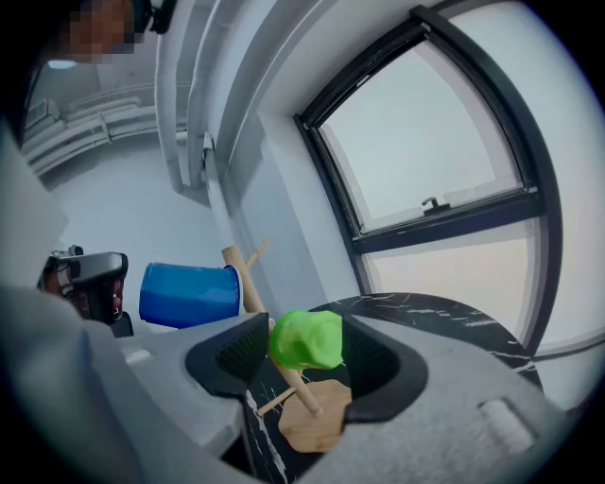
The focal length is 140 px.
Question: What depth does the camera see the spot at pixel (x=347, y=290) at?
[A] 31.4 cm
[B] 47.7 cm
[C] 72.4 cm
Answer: C

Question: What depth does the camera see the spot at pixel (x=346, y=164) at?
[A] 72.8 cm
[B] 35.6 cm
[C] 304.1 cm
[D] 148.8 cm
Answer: A

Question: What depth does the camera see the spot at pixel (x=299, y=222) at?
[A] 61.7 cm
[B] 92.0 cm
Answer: A

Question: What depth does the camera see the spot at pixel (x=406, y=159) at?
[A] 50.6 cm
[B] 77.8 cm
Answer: A

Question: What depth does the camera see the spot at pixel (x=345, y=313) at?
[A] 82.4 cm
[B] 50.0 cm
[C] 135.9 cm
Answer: B

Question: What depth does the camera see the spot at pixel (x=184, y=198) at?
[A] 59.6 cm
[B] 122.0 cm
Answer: B

